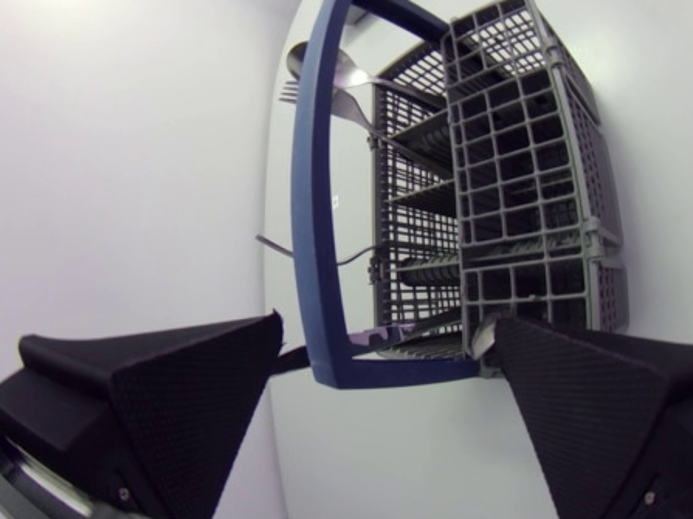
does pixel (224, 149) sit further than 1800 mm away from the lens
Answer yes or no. no
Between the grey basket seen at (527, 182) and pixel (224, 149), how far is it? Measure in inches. 27.6 in
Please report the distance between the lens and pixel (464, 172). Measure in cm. 18.4 cm
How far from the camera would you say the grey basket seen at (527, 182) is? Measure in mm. 154 mm
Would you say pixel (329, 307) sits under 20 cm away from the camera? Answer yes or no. yes
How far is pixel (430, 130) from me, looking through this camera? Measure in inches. 9.2 in
